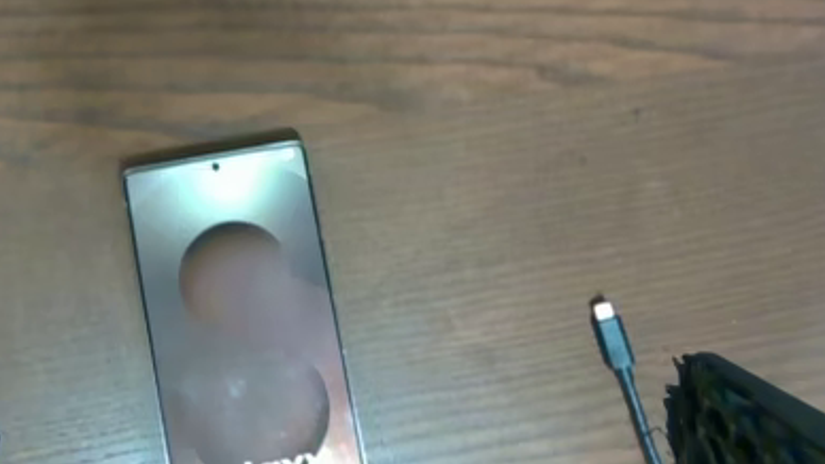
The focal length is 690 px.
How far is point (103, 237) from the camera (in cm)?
28.2
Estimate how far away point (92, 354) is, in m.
0.275
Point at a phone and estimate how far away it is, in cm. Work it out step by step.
Pixel: (247, 356)
Opposite edges: (153, 361), (336, 331)
Apparent span = √((336 − 153)² + (361 − 331)²) = 185 px
True span ≈ 7.4 cm
Depth = focal length × true span / apparent span = 690 × 7.4 / 185 = 27.6 cm
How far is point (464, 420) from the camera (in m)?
0.297
